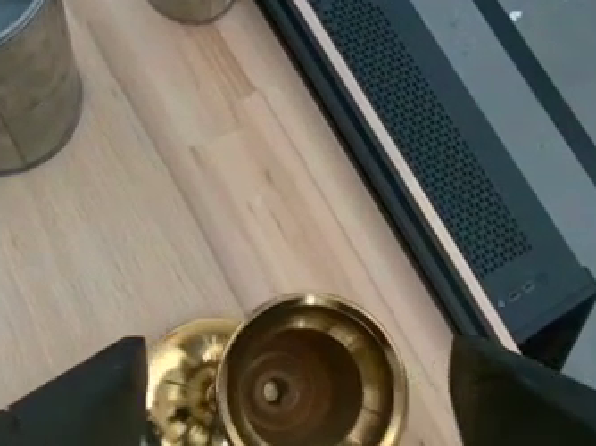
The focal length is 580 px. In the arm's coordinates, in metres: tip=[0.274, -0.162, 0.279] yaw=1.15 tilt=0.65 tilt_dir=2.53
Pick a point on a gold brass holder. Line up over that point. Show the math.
Gold brass holder: at (306, 395)
Going straight down, the gripper lands at: (303, 358)
Error right in the image ≈ -0.001 m
Error up in the image ≈ -0.007 m
Image right, in the arm's axes = (cos(yaw), sin(yaw)) = (cos(1.15), sin(1.15)) = (0.408, 0.913)
Image up, in the arm's axes = (-sin(yaw), cos(yaw)) = (-0.913, 0.408)
Move = error right × image right + error up × image up = -0.001 × (0.408, 0.913) + (-0.007) × (-0.913, 0.408) = (0.006, -0.004) m
Goal = tip + move = (0.274, -0.162) + (0.006, -0.004) = (0.280, -0.166) m
Length of the move = √(0.006² + (-0.004)²) = 0.007 m
Lined up already (within 0.02 m)? 0.007 < 0.02, so yes
